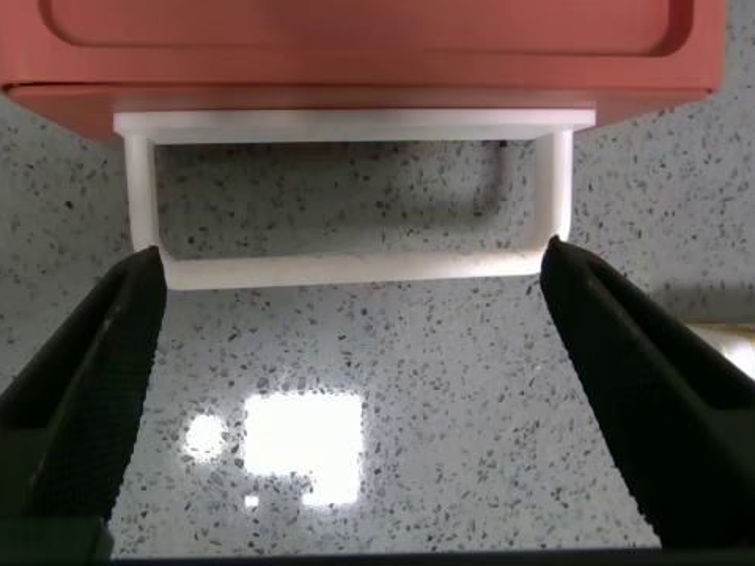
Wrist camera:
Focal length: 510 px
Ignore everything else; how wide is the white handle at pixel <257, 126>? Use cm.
5.4 centimeters
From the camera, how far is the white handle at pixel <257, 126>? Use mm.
149 millimeters
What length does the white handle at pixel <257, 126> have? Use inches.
5.8 inches
